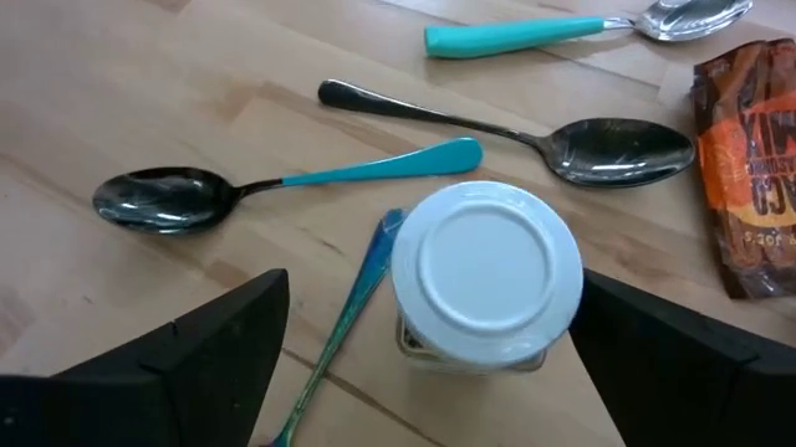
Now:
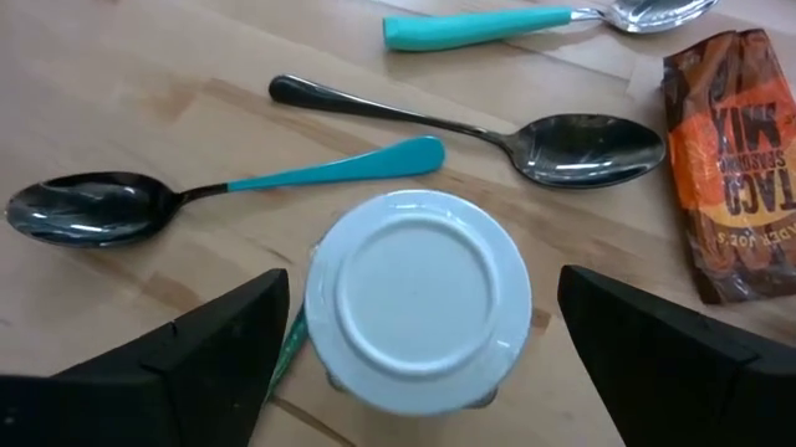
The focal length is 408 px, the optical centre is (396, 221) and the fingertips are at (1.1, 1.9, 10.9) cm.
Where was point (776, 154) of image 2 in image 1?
out of view
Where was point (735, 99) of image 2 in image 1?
[764, 106]
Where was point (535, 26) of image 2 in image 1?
[569, 35]
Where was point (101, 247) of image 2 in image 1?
[167, 235]
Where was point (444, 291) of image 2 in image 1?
[509, 266]
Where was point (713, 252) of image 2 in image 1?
[740, 250]
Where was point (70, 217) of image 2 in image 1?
[154, 207]
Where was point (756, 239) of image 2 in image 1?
[783, 238]
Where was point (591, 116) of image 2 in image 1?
[623, 120]
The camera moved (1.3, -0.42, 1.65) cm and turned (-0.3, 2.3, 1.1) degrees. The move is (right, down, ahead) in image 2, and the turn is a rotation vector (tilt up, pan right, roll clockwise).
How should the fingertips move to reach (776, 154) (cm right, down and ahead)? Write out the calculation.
In image 1: out of view, so can't triangulate
Estimated depth ~ 18.7 cm
Right of the camera ~ 17.7 cm
Down from the camera ~ -3.1 cm
From the fingertips = (right, down, depth) - fingertips = (17.7, -3.1, 18.7) - (1.1, 1.9, 10.9) = (16.6, -5.0, 7.8) cm
If I closed now, would that point be between the fingertips? no
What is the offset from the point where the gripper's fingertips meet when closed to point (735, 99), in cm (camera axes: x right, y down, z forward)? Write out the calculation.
In image 1: (764, 106)
Lens distortion: small
Corrected for the turn = (764, 106) rotated by (0.3, -2.3, -1.1) degrees = (734, 101)
Parallax in y = 101 - 99 = 2 px, too small to triangulate
Estimated depth ~ 18.9 cm
Right of the camera ~ 16.0 cm
Down from the camera ~ -5.7 cm
From the fingertips = (right, down, depth) - fingertips = (16.0, -5.7, 18.9) - (1.1, 1.9, 10.9) = (14.9, -7.6, 8.0) cm
If I closed now, would that point be between the fingertips? no
